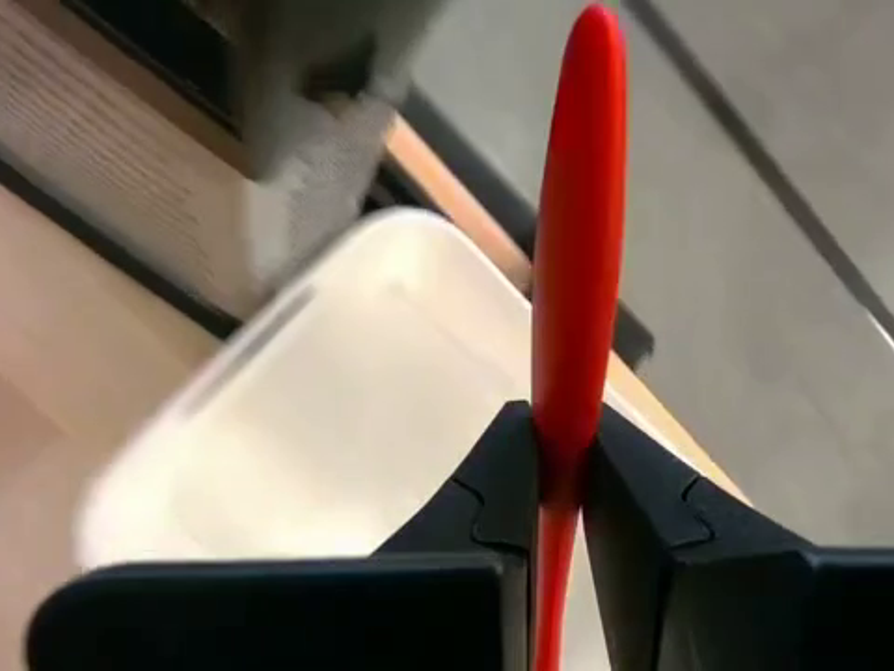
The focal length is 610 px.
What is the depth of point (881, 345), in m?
1.609
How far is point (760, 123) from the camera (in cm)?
154.0
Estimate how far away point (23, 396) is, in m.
0.212
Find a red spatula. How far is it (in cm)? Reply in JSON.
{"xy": [582, 196], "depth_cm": 7.3}
